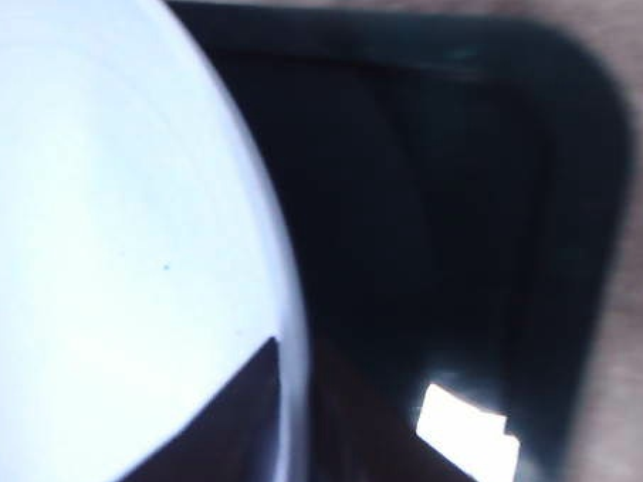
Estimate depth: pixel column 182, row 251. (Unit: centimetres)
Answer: 13.9cm
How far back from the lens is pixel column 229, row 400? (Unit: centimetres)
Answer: 9.6cm
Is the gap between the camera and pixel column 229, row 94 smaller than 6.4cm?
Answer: no
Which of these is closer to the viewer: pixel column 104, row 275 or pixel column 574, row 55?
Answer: pixel column 574, row 55
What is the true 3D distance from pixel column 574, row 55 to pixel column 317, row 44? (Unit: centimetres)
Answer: 4.7cm
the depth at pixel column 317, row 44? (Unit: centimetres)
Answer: 12.5cm
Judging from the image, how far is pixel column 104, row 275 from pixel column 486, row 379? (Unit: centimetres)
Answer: 9.0cm
